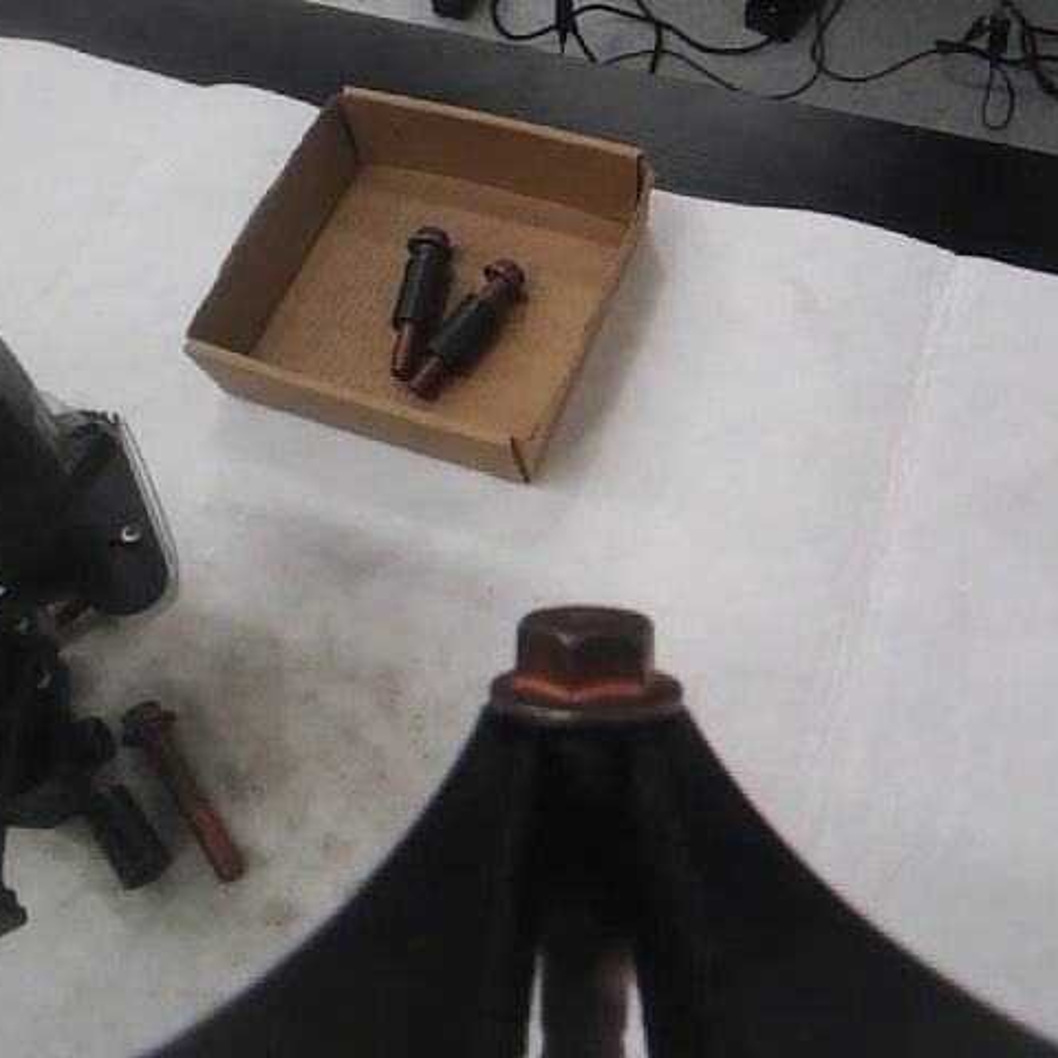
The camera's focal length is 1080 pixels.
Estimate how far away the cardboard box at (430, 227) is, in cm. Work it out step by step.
Actual size ≈ 15.8 cm
Edge pixels: (368, 436), (466, 111)
Apparent size = √((466 − 368)² + (436 − 111)²) = 339 px
Depth = focal length × actual size / apparent size = 1080 × 15.8 / 339 = 50.3 cm
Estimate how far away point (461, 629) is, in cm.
43.0
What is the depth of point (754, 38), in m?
1.556
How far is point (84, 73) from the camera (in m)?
0.587
